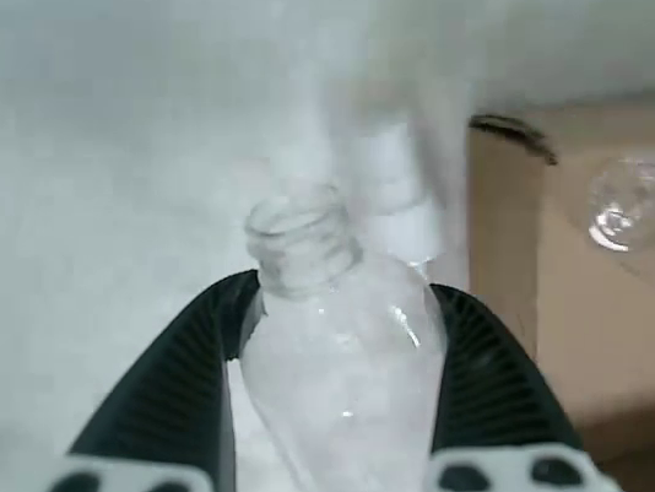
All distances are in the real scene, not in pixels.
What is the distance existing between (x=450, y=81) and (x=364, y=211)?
45 millimetres

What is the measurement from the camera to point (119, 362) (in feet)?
0.586

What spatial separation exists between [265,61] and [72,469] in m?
0.107

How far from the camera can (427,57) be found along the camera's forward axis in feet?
0.496

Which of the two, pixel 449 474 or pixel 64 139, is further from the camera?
pixel 64 139

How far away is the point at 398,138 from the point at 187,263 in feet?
0.236

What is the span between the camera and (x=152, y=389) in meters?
0.096

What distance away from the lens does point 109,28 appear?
143mm

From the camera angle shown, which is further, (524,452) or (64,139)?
(64,139)

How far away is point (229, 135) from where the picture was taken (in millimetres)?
154

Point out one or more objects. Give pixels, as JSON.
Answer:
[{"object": "uncapped clear plastic bottle", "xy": [325, 347]}]

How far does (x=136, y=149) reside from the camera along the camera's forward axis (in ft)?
0.503

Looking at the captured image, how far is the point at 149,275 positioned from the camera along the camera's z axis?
0.167m

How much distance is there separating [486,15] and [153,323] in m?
0.133

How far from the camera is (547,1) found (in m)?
0.149

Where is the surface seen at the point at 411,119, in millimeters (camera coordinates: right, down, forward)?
(24, -36, 156)

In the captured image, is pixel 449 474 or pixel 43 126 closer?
pixel 449 474

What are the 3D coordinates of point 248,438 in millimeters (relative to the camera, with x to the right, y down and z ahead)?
(-27, 67, 195)
